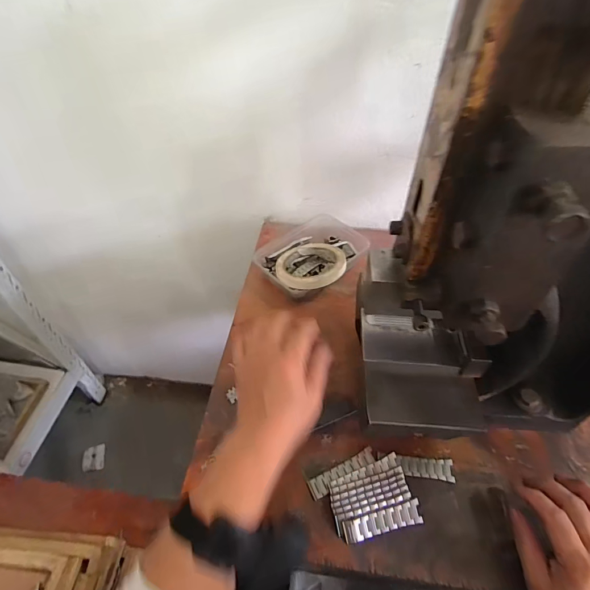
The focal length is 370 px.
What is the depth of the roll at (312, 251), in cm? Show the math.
Edge pixels: (275, 276), (346, 258)
Actual size ≈ 10.8 cm
Size in the image = sqrt((346 - 275)^2 + (276 - 258)^2) = 73 px
Distance from the camera = focal length * actual size / size in the image = 370 * 10.8 / 73 = 54.7 cm
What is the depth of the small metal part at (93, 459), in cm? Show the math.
Edge pixels: (94, 446), (94, 471)
Actual size ≈ 7.6 cm
Size in the image = 471 - 446 = 25 px
Distance from the camera = focal length * actual size / size in the image = 370 * 7.6 / 25 = 112.5 cm
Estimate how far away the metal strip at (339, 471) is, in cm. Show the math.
Edge pixels: (310, 492), (374, 456)
Actual size ≈ 7.8 cm
Size in the image = sqrt((374 - 310)^2 + (492 - 456)^2) = 73 px
Distance from the camera = focal length * actual size / size in the image = 370 * 7.8 / 73 = 39.5 cm
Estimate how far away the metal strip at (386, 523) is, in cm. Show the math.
Edge pixels: (339, 535), (418, 511)
Actual size ≈ 8.1 cm
Size in the image = sqrt((418 - 339)^2 + (535 - 511)^2) = 83 px
Distance from the camera = focal length * actual size / size in the image = 370 * 8.1 / 83 = 36.1 cm
